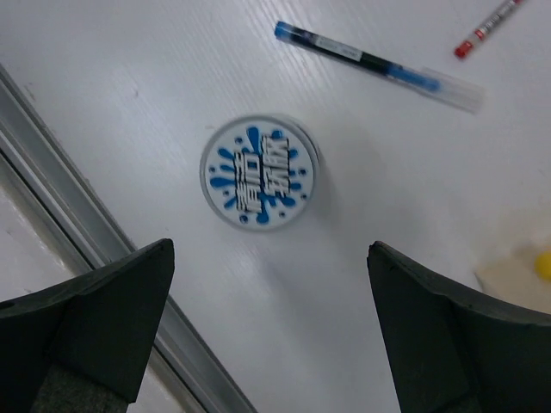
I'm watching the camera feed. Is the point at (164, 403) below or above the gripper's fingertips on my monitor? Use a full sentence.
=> In the image, the point at (164, 403) is below the gripper's fingertips.
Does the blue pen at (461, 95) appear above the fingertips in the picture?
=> Yes.
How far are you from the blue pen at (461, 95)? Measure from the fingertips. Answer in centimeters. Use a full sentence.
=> Distance from the claw tips to the blue pen is estimated at 16.8 cm.
